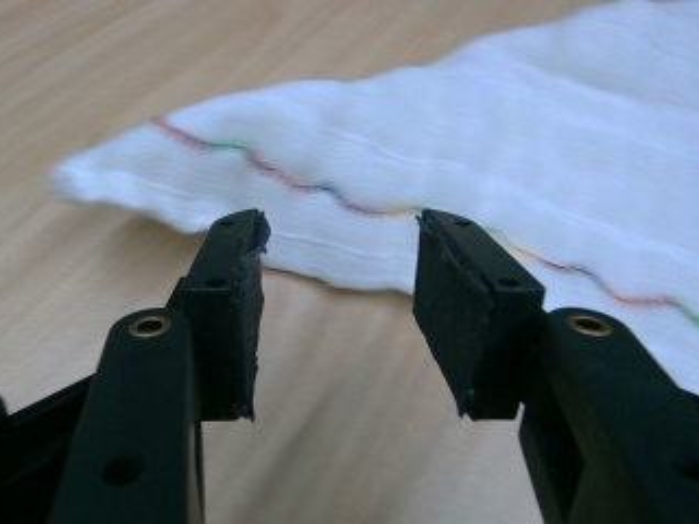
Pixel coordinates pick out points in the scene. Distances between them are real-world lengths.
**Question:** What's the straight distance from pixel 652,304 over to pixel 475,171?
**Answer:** Around 7.8 centimetres, point to point.

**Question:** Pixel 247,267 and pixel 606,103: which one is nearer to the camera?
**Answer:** The nearer one is pixel 247,267.

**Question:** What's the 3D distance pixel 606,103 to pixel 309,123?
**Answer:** They're about 14.3 centimetres apart.

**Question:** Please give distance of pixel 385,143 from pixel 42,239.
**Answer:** That's roughly 13.1 centimetres.

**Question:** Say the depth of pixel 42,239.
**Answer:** It's roughly 15.9 centimetres from the lens.

